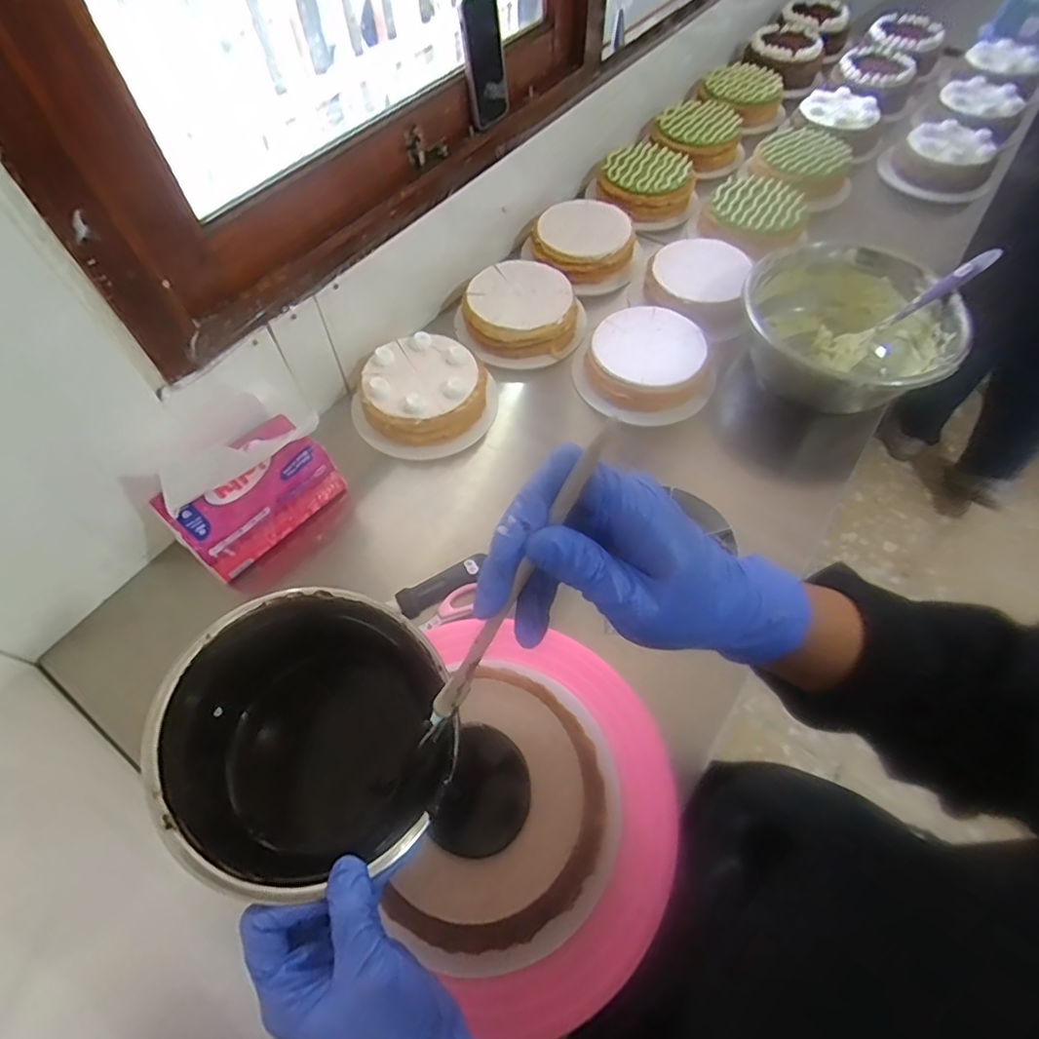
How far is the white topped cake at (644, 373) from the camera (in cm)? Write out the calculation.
Edges: (572, 368), (714, 368)
Actual span ≈ 20.5 cm
Apparent span = 714 - 572 = 142 px
Focal length ≈ 560 px
Distance = focal length · actual span / apparent span = 560 · 20.5 / 142 = 80.8 cm
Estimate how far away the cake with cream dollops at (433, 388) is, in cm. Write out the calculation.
Edges: (352, 398), (497, 398)
Actual span ≈ 20.7 cm
Apparent span = 497 - 352 = 145 px
Distance = focal length · actual span / apparent span = 560 · 20.7 / 145 = 79.9 cm
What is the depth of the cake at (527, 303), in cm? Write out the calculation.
Edges: (460, 307), (580, 307)
Actual span ≈ 19.3 cm
Apparent span = 580 - 460 = 120 px
Distance = focal length · actual span / apparent span = 560 · 19.3 / 120 = 90.1 cm
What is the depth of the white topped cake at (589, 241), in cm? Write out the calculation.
Edges: (530, 239), (636, 239)
Actual span ≈ 18.4 cm
Apparent span = 636 - 530 = 106 px
Distance = focal length · actual span / apparent span = 560 · 18.4 / 106 = 97.2 cm
